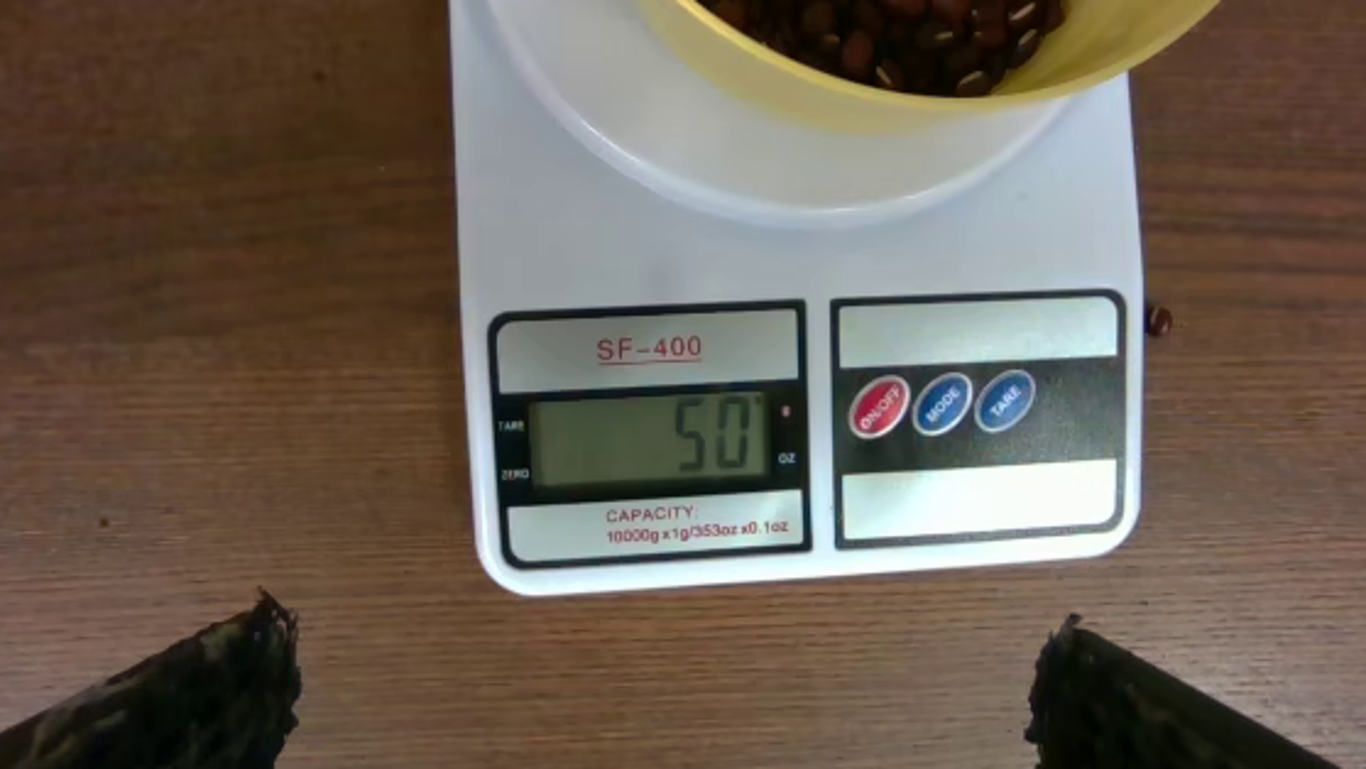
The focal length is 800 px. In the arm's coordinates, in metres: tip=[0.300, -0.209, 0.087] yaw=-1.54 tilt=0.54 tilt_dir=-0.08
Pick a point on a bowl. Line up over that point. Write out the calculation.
Bowl: at (1168, 18)
Going straight down, the gripper lands at: (648, 565)
Error right in the image ≈ 0.074 m
Error up in the image ≈ 0.091 m
Image right, in the arm's axes = (cos(yaw), sin(yaw)) = (cos(-1.54), sin(-1.54)) = (0.031, -1.000)
Image up, in the arm's axes = (-sin(yaw), cos(yaw)) = (1.000, 0.031)
Move = error right × image right + error up × image up = 0.074 × (0.031, -1.000) + 0.091 × (1.000, 0.031) = (0.093, -0.071) m
Goal = tip + move = (0.300, -0.209) + (0.093, -0.071) = (0.393, -0.280) m
Length of the move = √(0.093² + (-0.071)²) = 0.117 m
Lined up to begin with (within 0.02 m)? 0.117 ≥ 0.02, so no
